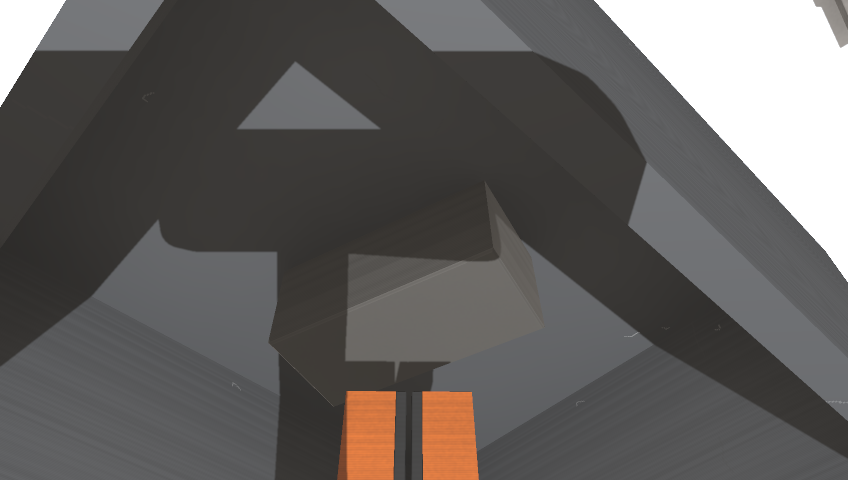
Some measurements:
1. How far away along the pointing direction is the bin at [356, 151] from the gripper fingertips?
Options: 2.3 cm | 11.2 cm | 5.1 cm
5.1 cm
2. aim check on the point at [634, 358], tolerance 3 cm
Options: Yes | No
No
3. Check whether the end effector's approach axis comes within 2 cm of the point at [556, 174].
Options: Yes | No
No
